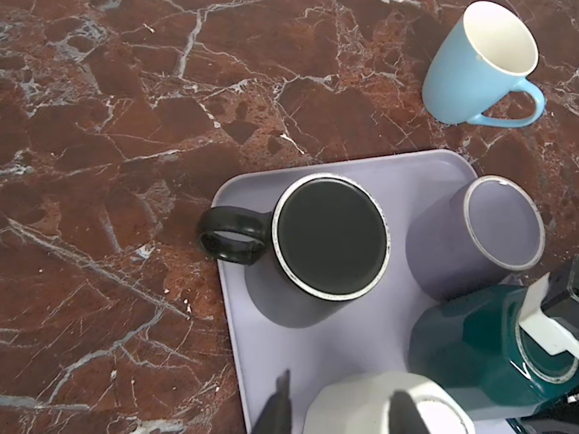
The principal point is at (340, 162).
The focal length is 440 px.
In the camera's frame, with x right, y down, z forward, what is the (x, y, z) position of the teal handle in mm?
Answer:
[175, -70, 421]
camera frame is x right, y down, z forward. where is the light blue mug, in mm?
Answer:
[117, -89, 420]
